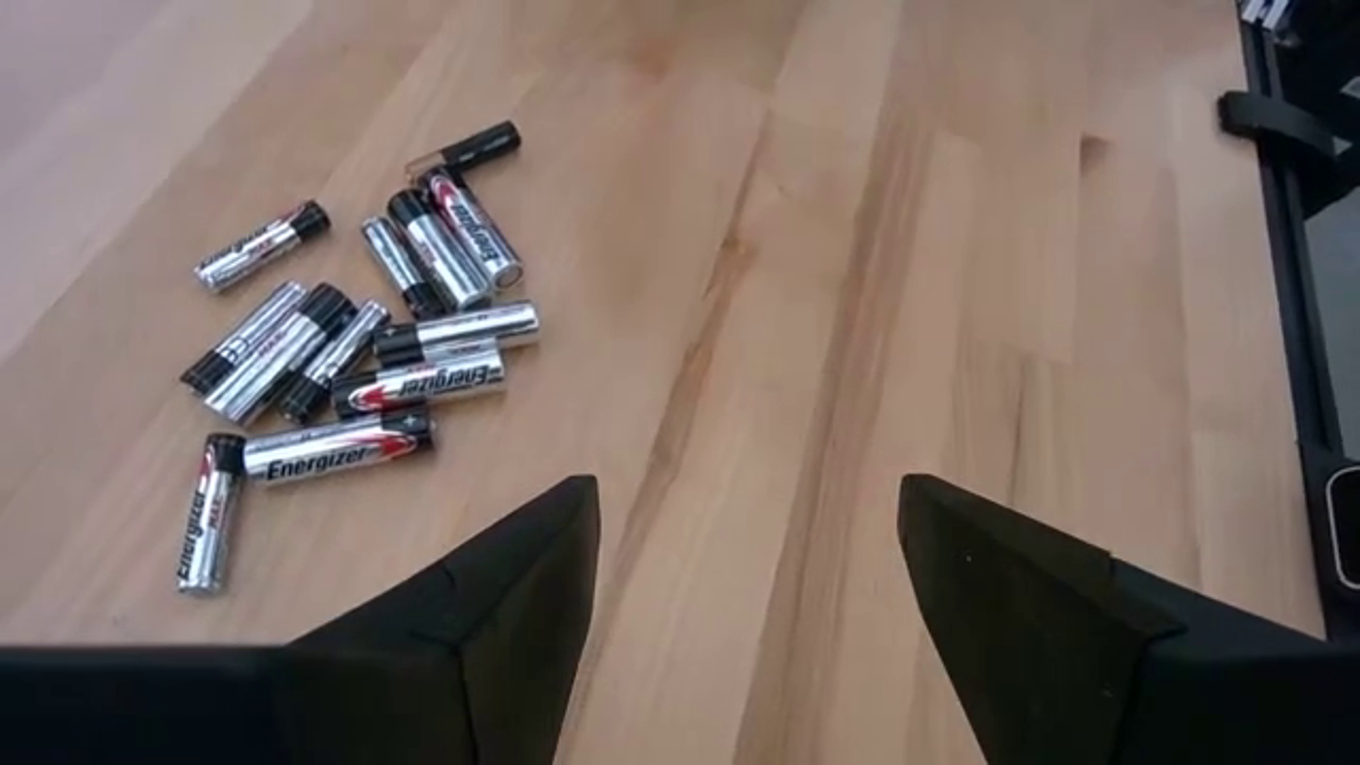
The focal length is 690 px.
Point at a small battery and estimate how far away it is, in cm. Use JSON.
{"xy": [294, 455], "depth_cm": 19.4}
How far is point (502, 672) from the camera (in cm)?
6.7
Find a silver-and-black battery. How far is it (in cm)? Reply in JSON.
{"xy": [313, 326], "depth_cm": 20.9}
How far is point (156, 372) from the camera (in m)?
0.21
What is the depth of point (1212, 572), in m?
0.23
